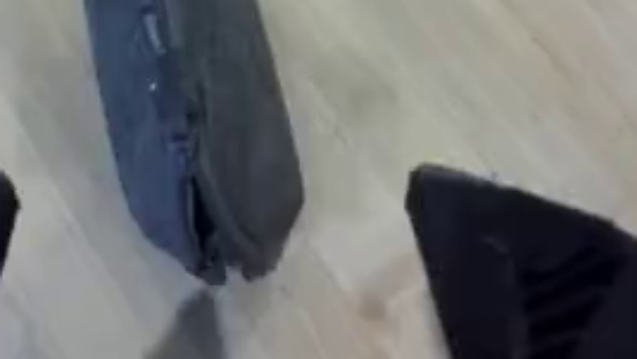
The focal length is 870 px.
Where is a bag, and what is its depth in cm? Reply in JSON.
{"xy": [203, 141], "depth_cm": 34.6}
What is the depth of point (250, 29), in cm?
40.9
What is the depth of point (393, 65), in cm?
43.7
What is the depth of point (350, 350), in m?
0.405
